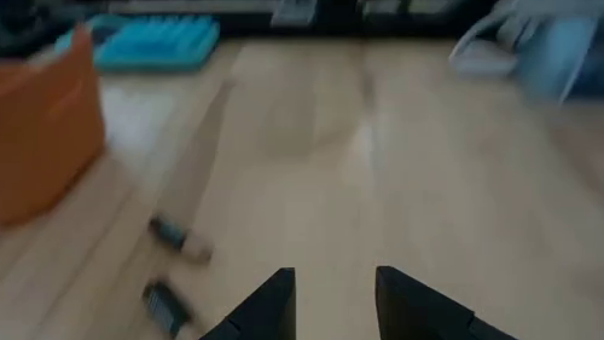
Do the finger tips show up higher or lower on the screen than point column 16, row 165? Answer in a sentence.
In the image, the finger tips appear lower than point column 16, row 165.

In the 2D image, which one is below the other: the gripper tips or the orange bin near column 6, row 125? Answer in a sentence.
In the 2D image, the gripper tips are below the orange bin near column 6, row 125.

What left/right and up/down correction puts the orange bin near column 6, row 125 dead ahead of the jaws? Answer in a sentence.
That's 6.2 inches left and 1.3 inches up.

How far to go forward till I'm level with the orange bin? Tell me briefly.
4.1 inches.

